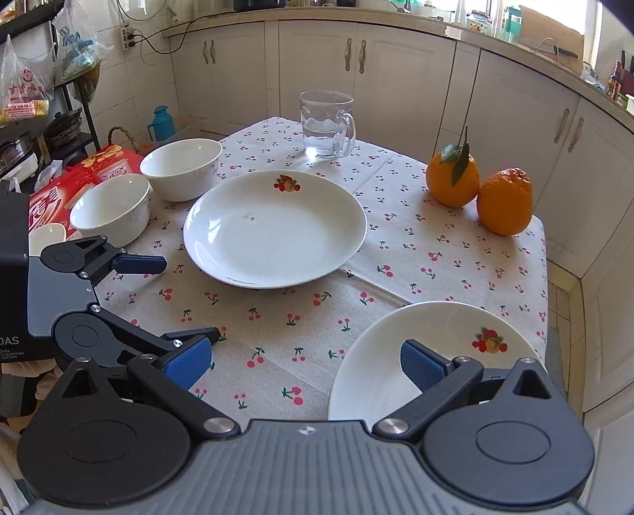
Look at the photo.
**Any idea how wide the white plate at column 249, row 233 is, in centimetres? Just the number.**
17.6

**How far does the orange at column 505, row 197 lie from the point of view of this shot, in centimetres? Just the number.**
29.3

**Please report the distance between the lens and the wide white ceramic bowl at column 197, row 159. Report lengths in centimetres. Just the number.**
36.9

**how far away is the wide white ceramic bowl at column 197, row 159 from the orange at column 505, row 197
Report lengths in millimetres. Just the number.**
405

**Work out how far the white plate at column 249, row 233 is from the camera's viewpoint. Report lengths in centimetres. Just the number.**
31.4

